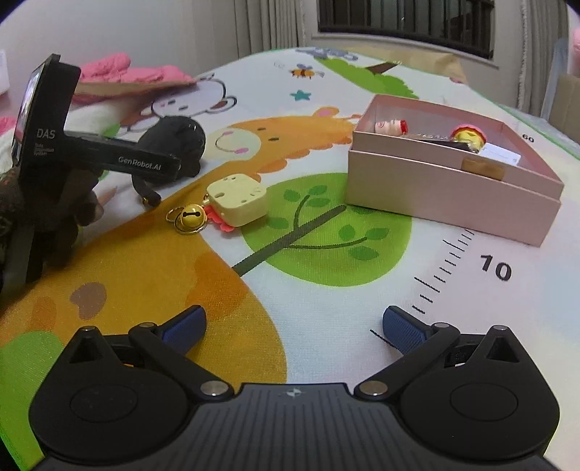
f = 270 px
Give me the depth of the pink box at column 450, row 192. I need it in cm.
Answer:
18.6 cm
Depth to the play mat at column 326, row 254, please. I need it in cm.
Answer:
18.6 cm
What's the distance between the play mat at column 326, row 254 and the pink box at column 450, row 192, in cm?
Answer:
11.1 cm
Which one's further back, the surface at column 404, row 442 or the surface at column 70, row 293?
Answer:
The surface at column 70, row 293
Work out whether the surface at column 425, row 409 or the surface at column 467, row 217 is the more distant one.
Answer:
The surface at column 467, row 217
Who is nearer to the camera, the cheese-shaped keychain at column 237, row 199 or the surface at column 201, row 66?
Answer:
The cheese-shaped keychain at column 237, row 199
